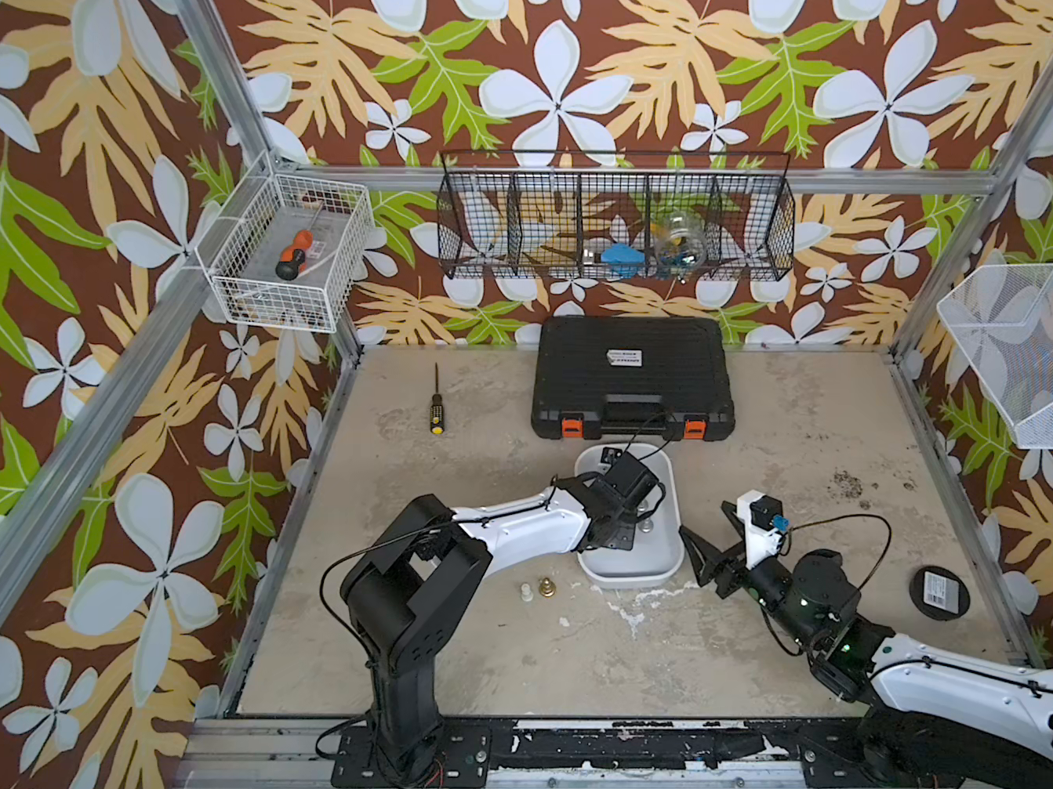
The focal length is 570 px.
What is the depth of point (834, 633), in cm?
63.1
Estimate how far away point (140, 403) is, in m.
0.64
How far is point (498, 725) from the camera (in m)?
0.78
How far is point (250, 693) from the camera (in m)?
0.82
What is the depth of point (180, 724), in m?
0.76
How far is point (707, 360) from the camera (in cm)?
111.7
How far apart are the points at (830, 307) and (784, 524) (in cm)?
68.4
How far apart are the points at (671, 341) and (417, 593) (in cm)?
83.3
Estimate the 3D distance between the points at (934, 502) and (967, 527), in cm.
7.9
